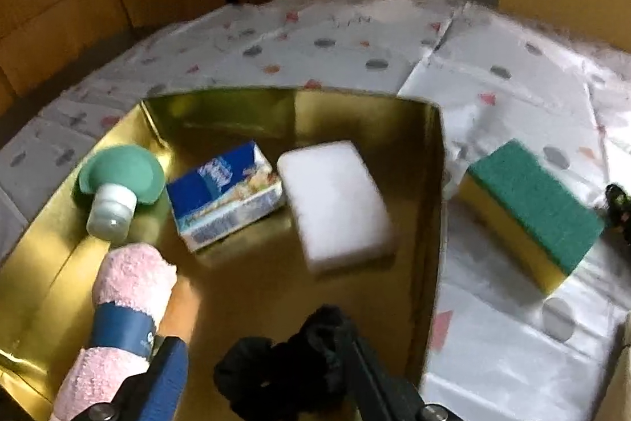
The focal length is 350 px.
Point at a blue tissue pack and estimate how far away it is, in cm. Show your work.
Pixel: (235, 189)
Opposite edges: (175, 220), (273, 169)
Size in the image = √((273 - 175)² + (220 - 169)²) = 110 px
Real size ≈ 7.4 cm
Depth = focal length · real size / size in the image = 350 · 7.4 / 110 = 23.5 cm
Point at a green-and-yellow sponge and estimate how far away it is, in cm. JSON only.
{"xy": [526, 207], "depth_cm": 17.9}
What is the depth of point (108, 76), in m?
0.522
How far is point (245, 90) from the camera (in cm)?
27.6
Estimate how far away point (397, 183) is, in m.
0.244
